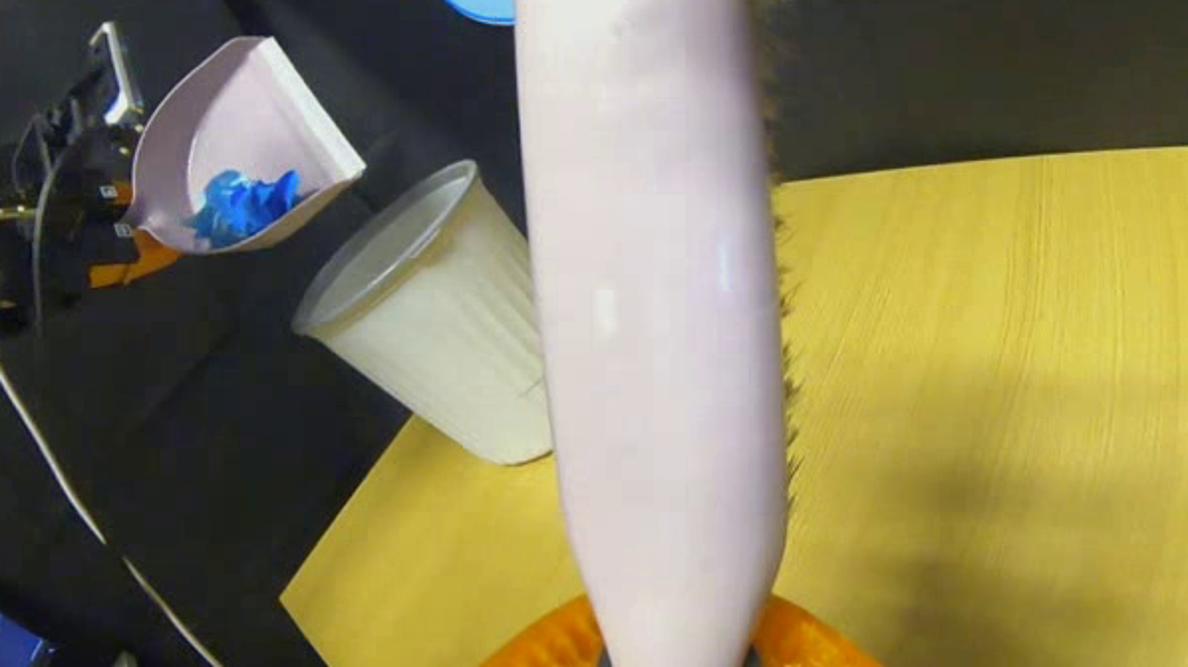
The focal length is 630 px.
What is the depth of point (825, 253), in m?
0.534
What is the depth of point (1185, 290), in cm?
32.0
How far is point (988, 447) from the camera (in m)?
0.330
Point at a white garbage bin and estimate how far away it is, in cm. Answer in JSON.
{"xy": [436, 316], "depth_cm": 41.7}
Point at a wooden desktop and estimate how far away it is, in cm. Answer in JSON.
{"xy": [1131, 425], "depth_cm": 28.7}
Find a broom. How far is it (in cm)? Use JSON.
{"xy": [654, 286], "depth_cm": 8.7}
